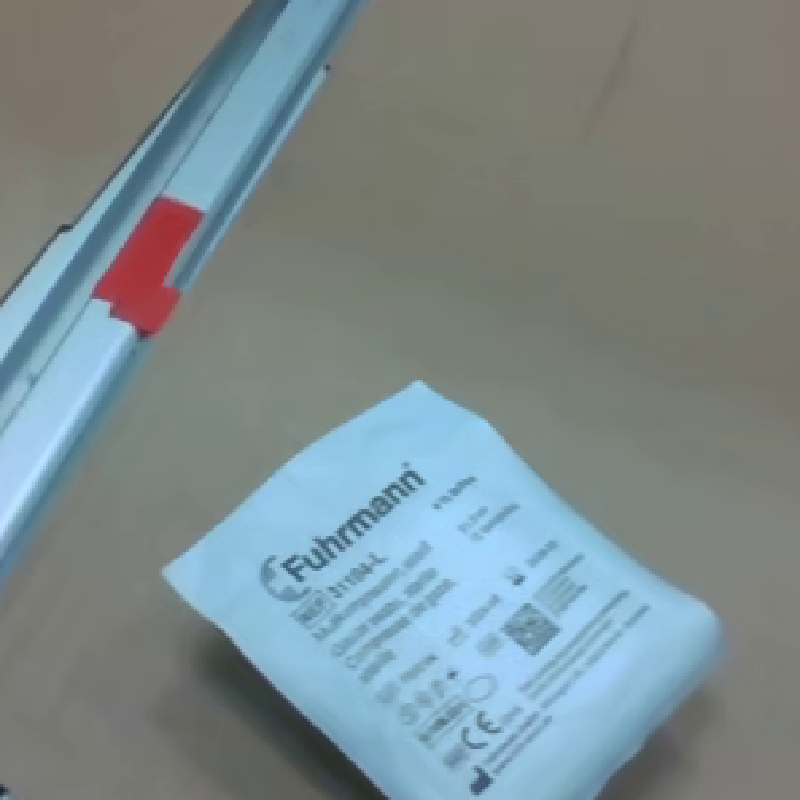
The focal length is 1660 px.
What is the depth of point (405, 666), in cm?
30.6
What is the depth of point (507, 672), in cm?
30.9
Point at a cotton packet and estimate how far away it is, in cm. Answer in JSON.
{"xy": [445, 623], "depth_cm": 31.5}
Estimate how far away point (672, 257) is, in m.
0.42
